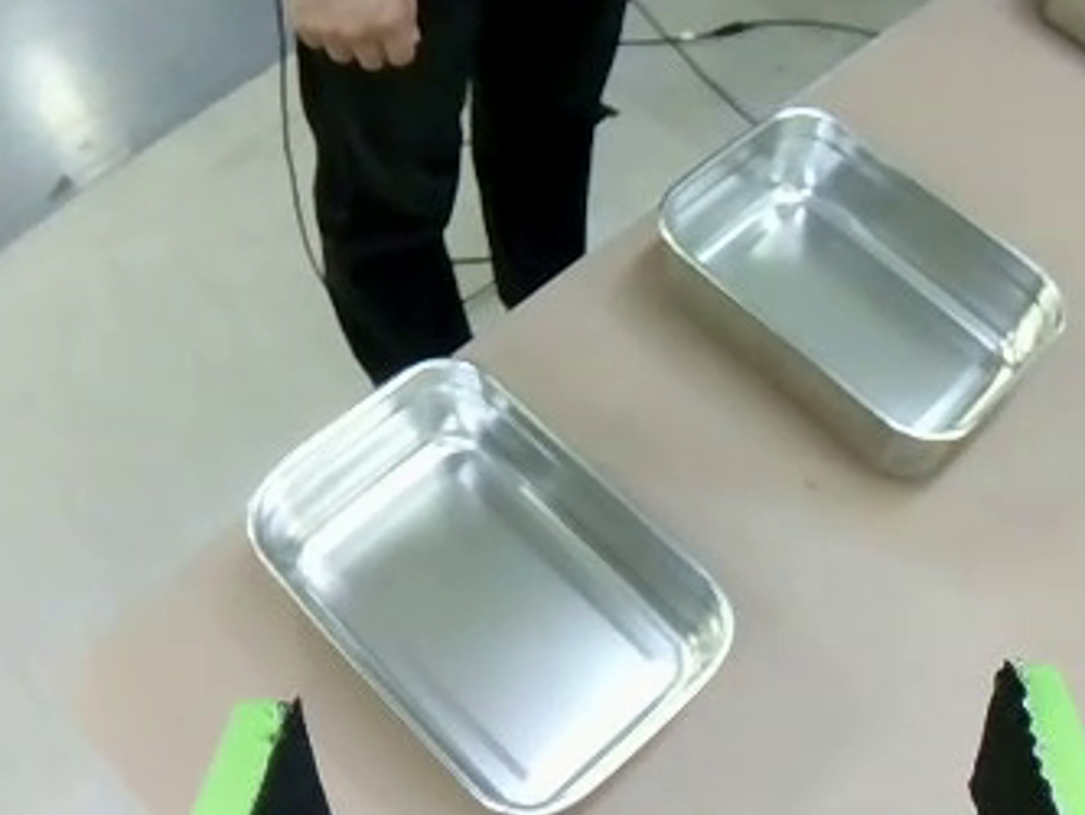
> To find the container near (x=897, y=317) in a copy of this photo rotated 180 degrees, should you look on the left or right?
left
> If this photo were printed as a transparency, would the container near (x=897, y=317) appear on the left or right when viewed face-up?
right
